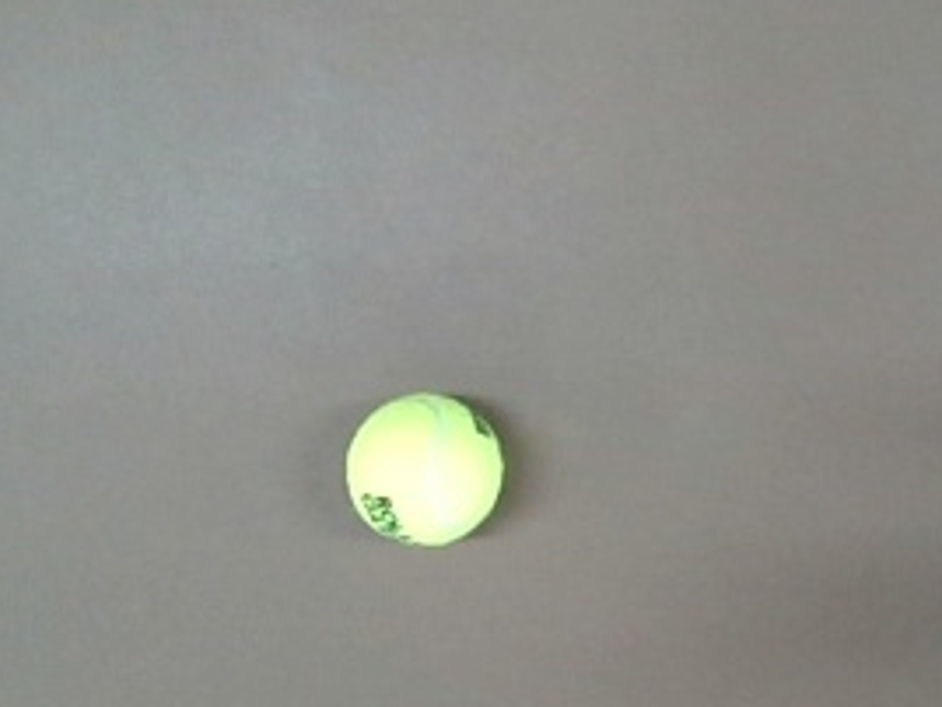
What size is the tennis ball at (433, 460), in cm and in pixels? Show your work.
Actual size ≈ 6.7 cm
Edges: (370, 524), (479, 415)
Size in the image = √((479 − 370)² + (524 − 415)²) = 154 px
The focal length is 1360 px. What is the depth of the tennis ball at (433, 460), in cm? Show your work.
Depth = focal length × actual size / size in the image = 1360 × 6.7 / 154 = 59.2 cm
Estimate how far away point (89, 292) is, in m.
0.633
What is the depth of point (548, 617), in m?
0.648
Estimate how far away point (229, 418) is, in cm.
63.9
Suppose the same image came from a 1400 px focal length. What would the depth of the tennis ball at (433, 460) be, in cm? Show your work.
Depth = focal length × actual size / size in the image = 1400 × 6.7 / 154 = 60.9 cm
